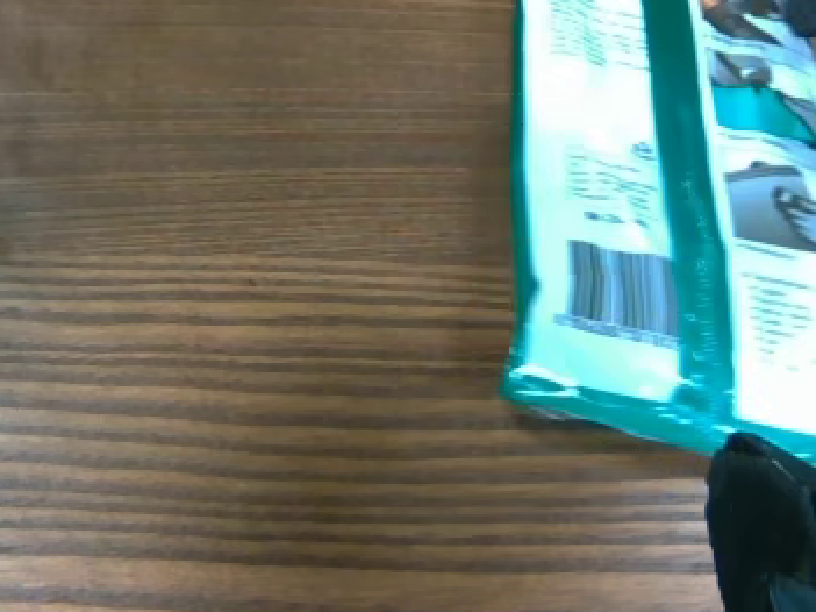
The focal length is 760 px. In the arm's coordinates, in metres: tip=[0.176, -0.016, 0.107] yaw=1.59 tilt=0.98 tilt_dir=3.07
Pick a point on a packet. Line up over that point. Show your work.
Packet: at (707, 326)
Spot straight below the gripper: (263, 564)
Error right in the picture: about 0.135 m
Error up in the picture: about 0.069 m
Picture right, in the arm's axes = (cos(yaw), sin(yaw)) = (cos(1.59), sin(1.59)) = (-0.019, 1.000)
Picture up, in the arm's axes = (-sin(yaw), cos(yaw)) = (-1.000, -0.019)
Move = error right * picture right + error up * picture up = 0.135 * (-0.019, 1.000) + 0.069 * (-1.000, -0.019) = (-0.072, 0.134) m
Goal = tip + move = (0.176, -0.016) + (-0.072, 0.134) = (0.104, 0.118) m
Distance to move = sqrt((-0.072)^2 + 0.134^2) = 0.152 m
Lined up before the move (within 0.02 m)? 0.152 >= 0.02, so no
